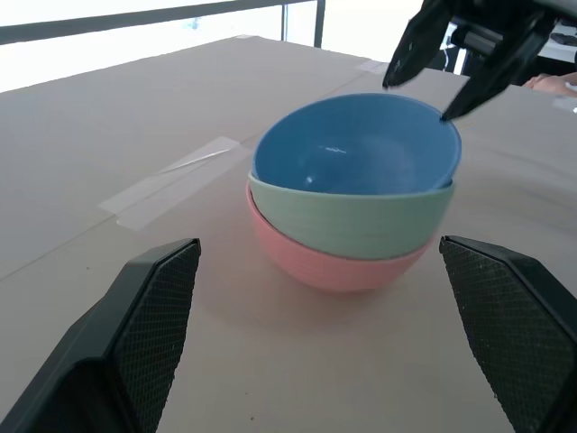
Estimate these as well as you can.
Prompt: how far away is the small round pale mint-green bowl near x=356, y=219 from the camera in this shot
Answer in mm.
Response: 183 mm

Prompt: Give the depth of the small round salmon-pink bowl near x=329, y=264 relative to the camera. Answer in mm.
Response: 204 mm

Prompt: Out of the small round bright blue bowl near x=356, y=149 and point x=535, y=363, which one is the farther away?
Response: the small round bright blue bowl near x=356, y=149

Prompt: Tell me the distance from the viewpoint to point x=123, y=187. Answer in mm.
Response: 352 mm

Prompt: Taking 850 mm as the threshold, is point x=217, y=200 beyond it from the camera? Yes or no?
Response: no

